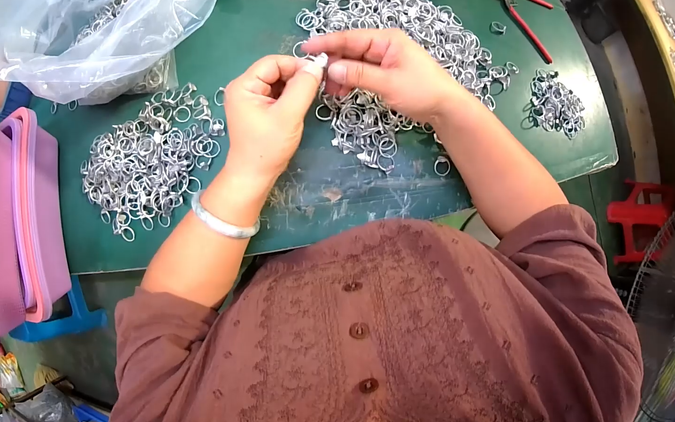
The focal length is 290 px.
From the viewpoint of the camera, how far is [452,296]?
19.3cm

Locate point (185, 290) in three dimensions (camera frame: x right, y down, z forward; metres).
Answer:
(-0.139, 0.077, 0.234)

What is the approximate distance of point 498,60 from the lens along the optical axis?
29.9 centimetres

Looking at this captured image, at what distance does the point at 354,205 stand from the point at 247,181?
126mm

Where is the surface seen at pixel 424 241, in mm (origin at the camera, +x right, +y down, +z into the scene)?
(77, 27, 244)

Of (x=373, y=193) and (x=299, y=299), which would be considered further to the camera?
(x=373, y=193)

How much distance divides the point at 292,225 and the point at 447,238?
6.13 inches

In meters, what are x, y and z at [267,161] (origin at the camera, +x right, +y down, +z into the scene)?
(-0.052, -0.036, 0.206)

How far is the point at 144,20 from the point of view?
15.3 cm

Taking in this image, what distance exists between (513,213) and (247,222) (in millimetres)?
253

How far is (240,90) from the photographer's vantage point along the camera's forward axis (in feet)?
0.623

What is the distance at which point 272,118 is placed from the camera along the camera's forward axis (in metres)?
0.192

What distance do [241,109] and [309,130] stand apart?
114mm

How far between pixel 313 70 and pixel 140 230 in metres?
0.271

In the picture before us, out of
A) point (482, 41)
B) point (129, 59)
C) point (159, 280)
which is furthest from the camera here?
point (482, 41)

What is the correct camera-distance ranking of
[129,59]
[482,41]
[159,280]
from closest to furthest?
[129,59]
[159,280]
[482,41]

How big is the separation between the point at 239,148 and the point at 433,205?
0.688 ft

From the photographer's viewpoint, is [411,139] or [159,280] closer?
[159,280]

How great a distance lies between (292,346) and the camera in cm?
18.0

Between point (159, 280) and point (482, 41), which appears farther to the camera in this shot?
point (482, 41)

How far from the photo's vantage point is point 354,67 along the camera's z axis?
0.206 meters

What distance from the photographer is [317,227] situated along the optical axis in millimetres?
299

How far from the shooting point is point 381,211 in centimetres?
30.3
